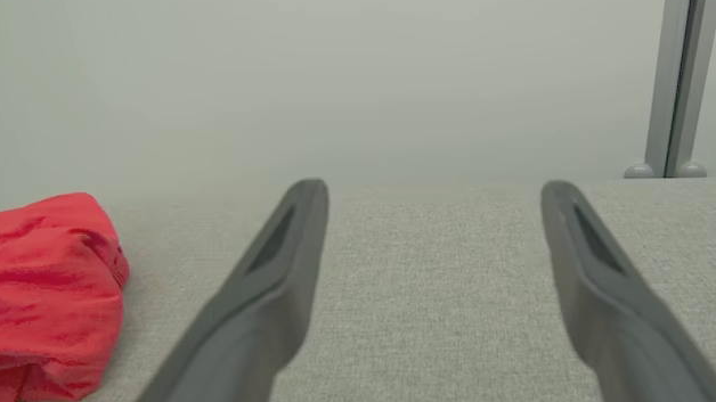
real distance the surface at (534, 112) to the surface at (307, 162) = 31.8 centimeters
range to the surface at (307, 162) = 79.8 centimeters
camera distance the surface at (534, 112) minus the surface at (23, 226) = 35.9 centimeters
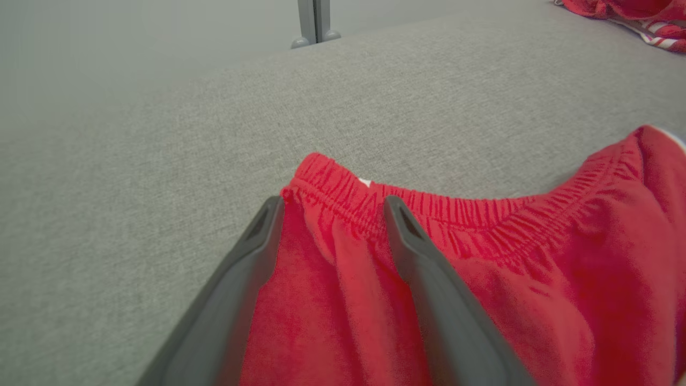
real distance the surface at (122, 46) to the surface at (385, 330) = 55.9 centimeters
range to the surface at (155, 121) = 19.0 centimeters
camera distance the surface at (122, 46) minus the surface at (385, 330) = 31.1 centimeters
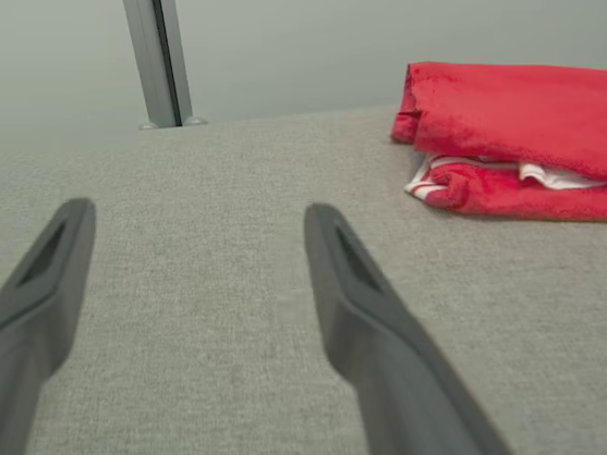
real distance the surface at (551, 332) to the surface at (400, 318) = 18.2 centimeters
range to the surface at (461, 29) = 68.7 centimeters
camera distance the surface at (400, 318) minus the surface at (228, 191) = -24.8 centimeters
